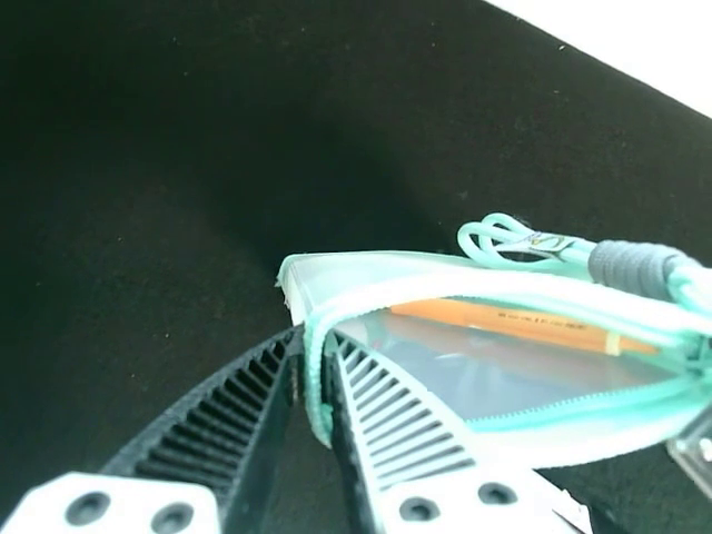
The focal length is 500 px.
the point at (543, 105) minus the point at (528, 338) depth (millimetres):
109
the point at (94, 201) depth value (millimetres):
260
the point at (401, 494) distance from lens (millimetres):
76
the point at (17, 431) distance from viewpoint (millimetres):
251
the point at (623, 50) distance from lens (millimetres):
283
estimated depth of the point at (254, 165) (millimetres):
266
